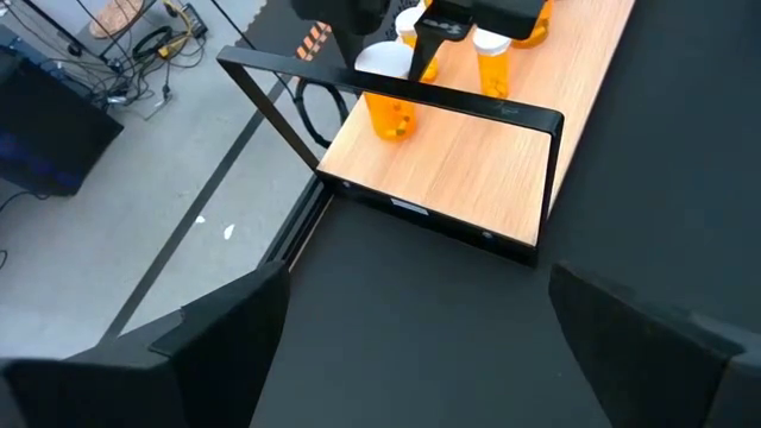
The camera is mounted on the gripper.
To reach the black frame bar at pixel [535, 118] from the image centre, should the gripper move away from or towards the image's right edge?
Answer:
towards
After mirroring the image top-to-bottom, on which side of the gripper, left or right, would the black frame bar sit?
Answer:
right
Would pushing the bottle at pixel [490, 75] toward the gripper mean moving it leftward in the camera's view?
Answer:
yes
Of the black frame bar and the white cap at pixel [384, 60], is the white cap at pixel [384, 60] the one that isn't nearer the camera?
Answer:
yes
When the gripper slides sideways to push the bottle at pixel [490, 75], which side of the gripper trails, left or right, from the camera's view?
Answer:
left
